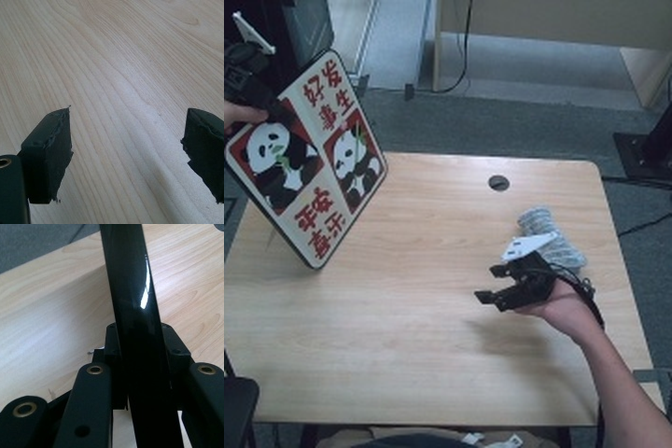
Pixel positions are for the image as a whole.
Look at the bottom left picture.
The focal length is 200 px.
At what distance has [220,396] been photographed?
61 millimetres

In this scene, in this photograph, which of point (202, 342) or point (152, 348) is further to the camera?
point (202, 342)

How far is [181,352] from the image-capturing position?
0.083m

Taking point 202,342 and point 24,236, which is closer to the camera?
point 202,342

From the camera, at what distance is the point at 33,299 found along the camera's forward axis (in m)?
0.330

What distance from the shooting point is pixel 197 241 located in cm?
40.8

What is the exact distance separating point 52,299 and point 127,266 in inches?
11.10

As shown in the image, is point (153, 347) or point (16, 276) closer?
point (153, 347)

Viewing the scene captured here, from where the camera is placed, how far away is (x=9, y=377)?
1.013ft

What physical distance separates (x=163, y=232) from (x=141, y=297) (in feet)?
1.251

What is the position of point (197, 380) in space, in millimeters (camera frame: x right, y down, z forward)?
(30, 15, 70)

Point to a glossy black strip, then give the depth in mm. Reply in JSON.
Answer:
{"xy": [133, 294], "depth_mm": 76}

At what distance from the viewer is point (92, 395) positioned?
0.064 metres

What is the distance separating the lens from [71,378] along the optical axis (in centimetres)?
32.7

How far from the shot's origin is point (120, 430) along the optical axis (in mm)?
333

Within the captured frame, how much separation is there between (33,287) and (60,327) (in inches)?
3.11

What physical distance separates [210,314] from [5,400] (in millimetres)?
391

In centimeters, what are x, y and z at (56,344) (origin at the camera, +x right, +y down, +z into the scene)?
(-8.9, 1.4, 32.9)
